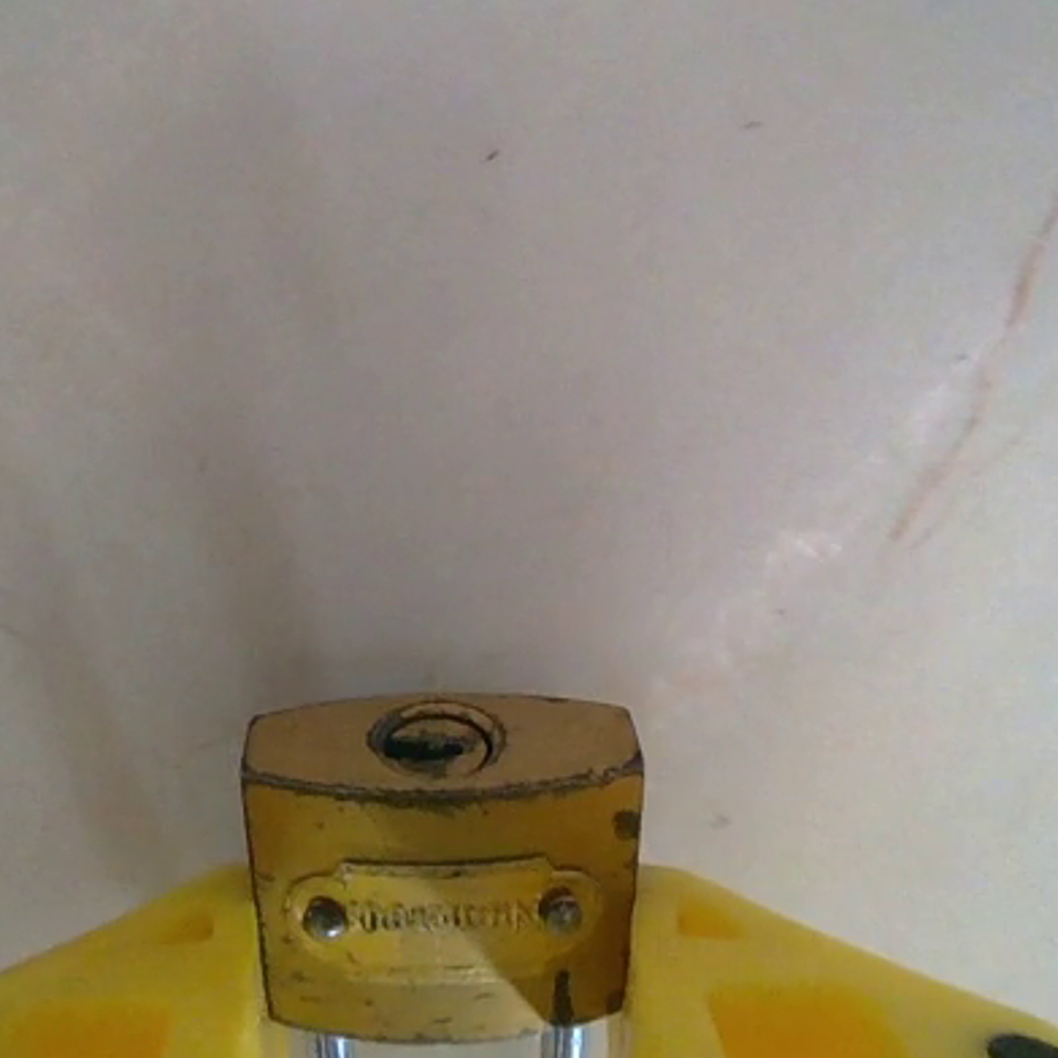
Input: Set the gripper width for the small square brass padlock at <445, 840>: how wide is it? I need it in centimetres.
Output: 3.0 centimetres
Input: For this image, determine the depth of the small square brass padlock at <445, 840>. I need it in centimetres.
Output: 7.8 centimetres
